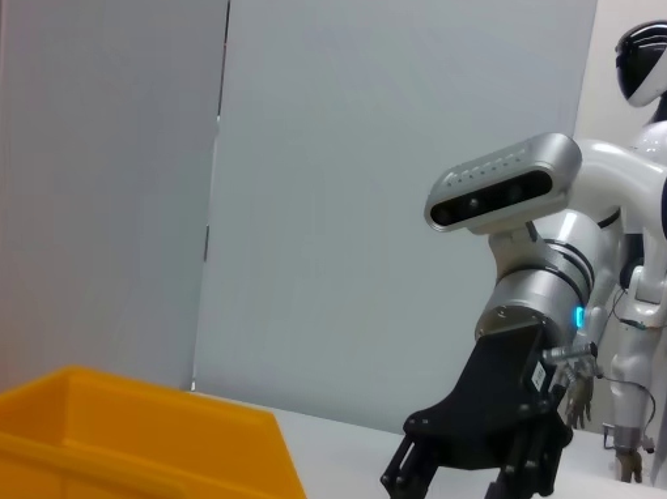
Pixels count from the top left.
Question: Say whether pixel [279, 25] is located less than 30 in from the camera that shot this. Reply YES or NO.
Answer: NO

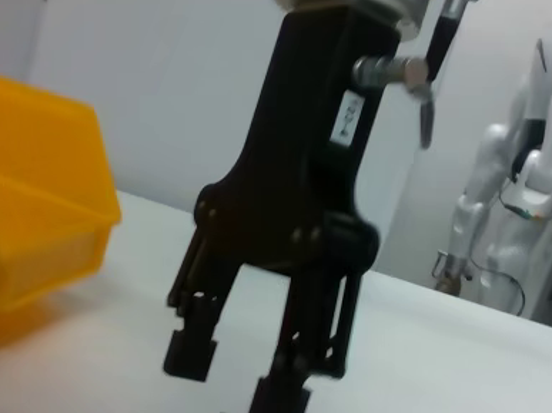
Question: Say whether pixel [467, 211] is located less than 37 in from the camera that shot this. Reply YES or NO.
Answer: NO

